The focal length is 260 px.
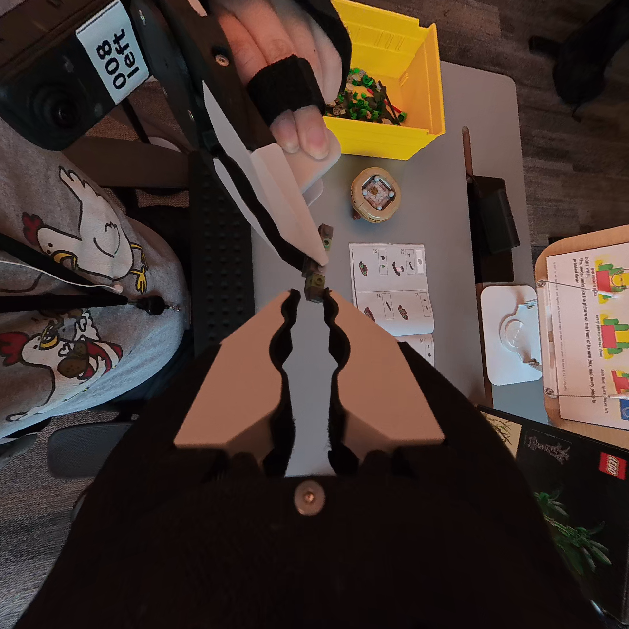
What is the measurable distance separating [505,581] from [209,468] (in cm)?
5.6

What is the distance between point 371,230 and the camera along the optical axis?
54.8cm

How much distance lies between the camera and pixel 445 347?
1.886ft

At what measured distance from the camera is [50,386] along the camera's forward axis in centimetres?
27.4

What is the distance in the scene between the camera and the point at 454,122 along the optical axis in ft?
2.028

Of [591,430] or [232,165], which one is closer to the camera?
[232,165]

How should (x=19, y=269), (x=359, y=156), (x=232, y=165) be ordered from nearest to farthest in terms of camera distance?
(x=232, y=165)
(x=19, y=269)
(x=359, y=156)

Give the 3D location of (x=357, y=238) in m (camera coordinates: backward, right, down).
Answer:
(-0.539, 0.088, -0.156)

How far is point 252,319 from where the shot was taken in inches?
4.24

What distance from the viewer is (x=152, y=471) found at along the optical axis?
0.190 ft

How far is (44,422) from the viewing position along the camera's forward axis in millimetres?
573

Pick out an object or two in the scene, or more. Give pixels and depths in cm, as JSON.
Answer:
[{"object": "round tan pot model", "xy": [375, 194], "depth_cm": 50.4}, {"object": "open instruction booklet", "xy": [391, 289], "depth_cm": 55.0}, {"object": "grey table", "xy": [442, 204], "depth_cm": 59.6}]

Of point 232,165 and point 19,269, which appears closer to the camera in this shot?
point 232,165

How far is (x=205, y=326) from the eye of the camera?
1.437ft

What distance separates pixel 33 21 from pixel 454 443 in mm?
232

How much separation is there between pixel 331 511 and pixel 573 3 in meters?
3.323

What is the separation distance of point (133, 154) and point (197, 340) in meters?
0.402

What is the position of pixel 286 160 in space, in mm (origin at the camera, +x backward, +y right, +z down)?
(-129, -14, -75)
